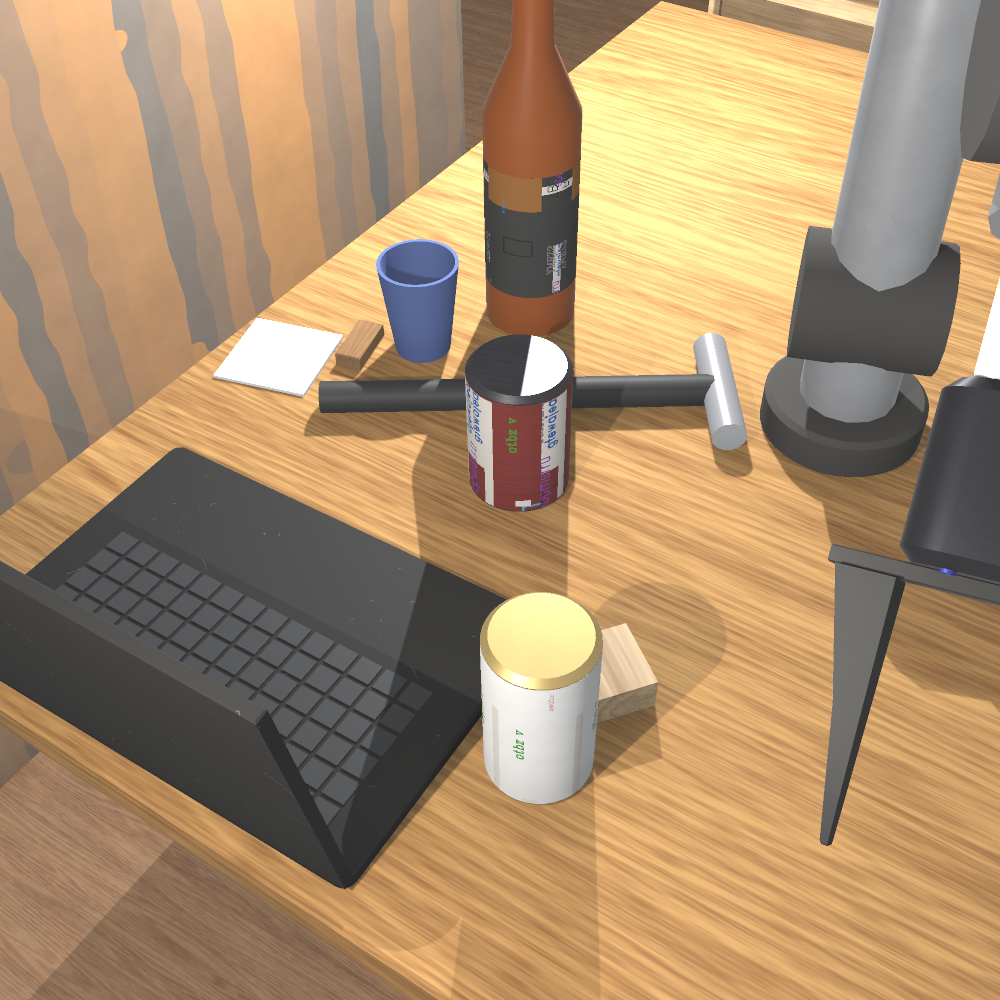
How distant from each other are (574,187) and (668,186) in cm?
27.3

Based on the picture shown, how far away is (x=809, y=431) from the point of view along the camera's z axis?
892 mm

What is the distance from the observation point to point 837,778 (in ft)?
1.302

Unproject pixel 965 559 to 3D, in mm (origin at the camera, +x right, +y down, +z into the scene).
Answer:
(143, 18, 376)

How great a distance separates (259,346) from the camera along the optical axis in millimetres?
1019

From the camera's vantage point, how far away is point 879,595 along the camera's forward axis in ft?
1.301

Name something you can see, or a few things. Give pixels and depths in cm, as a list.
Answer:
- block [359, 344]: 100.3 cm

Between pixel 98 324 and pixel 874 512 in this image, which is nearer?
pixel 874 512

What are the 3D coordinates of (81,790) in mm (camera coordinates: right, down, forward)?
(-508, 352, 1483)

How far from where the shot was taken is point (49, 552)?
863 mm

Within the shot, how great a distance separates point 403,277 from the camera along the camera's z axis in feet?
3.279

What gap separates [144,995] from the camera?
1307 mm

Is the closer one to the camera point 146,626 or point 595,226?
point 146,626

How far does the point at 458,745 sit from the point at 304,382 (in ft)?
1.209

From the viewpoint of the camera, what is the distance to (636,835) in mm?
704

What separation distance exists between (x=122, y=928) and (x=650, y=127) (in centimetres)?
104.3

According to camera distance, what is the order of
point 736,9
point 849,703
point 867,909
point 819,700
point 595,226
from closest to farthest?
point 849,703, point 867,909, point 819,700, point 595,226, point 736,9

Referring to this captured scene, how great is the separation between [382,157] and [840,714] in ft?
4.557
